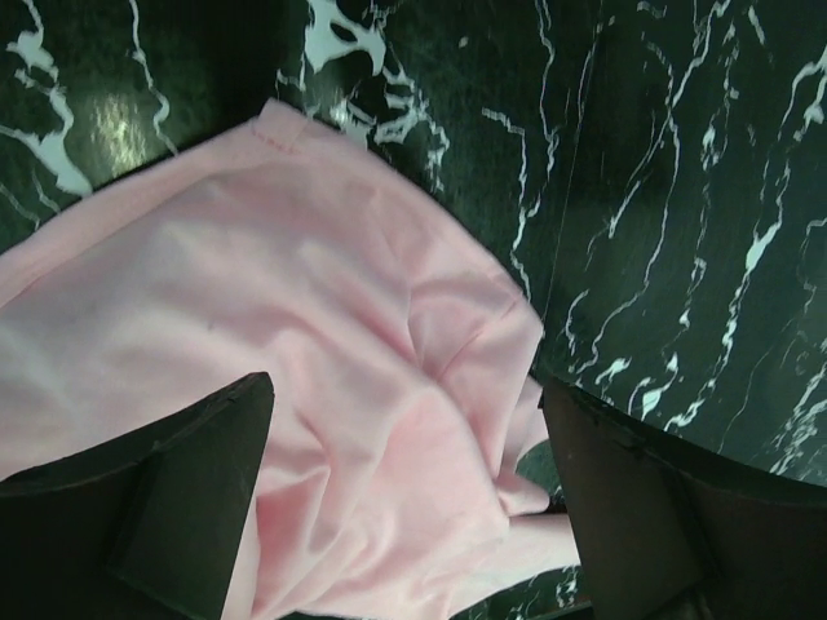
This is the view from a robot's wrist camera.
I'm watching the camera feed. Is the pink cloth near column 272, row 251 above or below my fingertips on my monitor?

above

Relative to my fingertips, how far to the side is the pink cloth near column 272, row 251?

left 5 cm

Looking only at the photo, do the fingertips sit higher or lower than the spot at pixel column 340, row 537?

higher

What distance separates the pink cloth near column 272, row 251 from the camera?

18 cm

